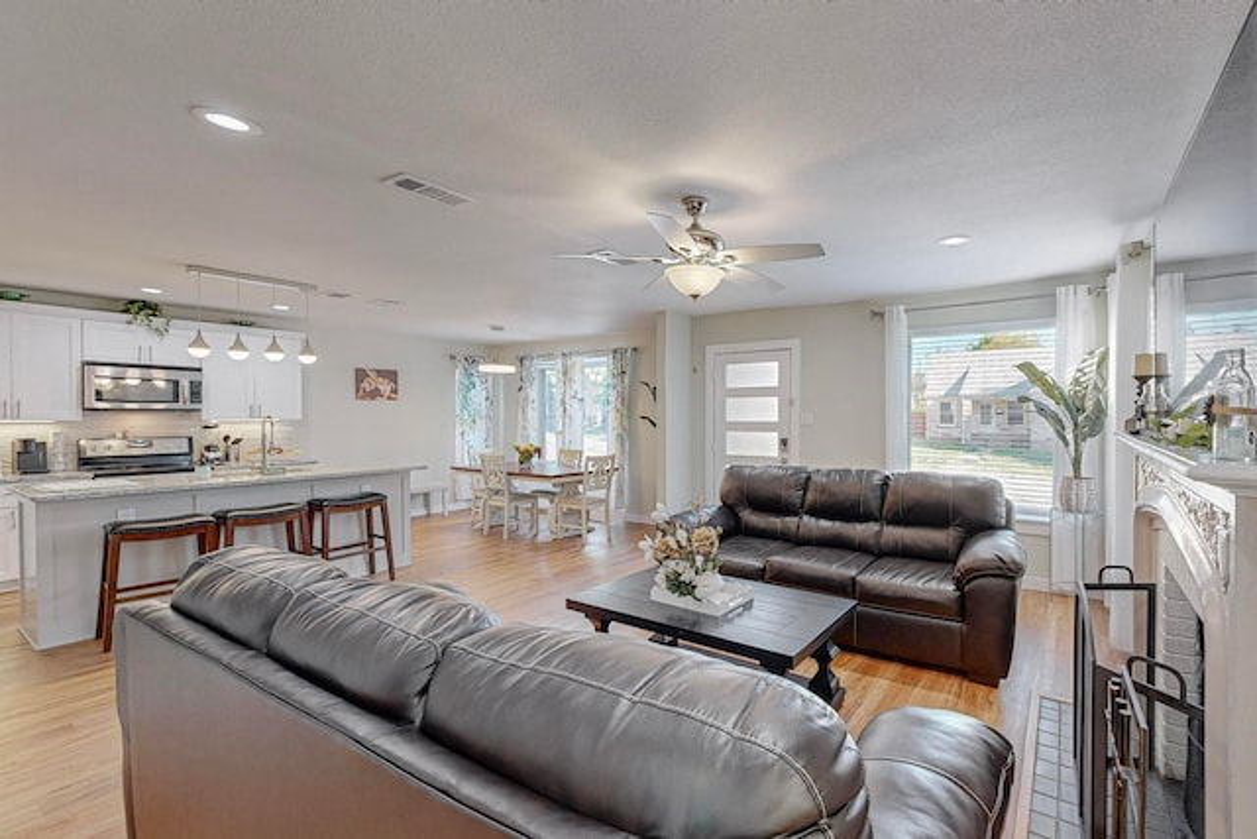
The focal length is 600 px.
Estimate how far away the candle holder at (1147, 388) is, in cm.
265.6
